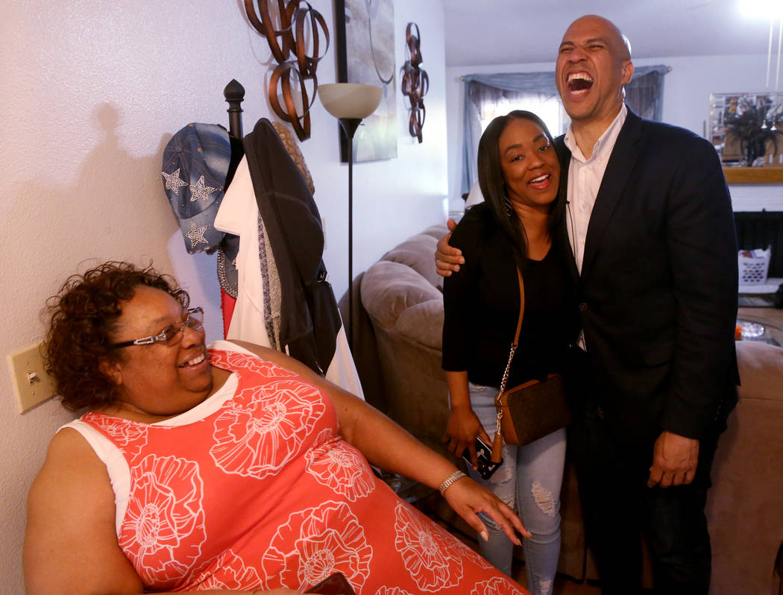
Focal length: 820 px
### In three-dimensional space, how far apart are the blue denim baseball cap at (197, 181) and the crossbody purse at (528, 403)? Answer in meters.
0.89 m.

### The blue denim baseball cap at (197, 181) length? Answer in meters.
0.28 m.

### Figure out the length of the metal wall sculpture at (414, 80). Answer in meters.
0.64 m.

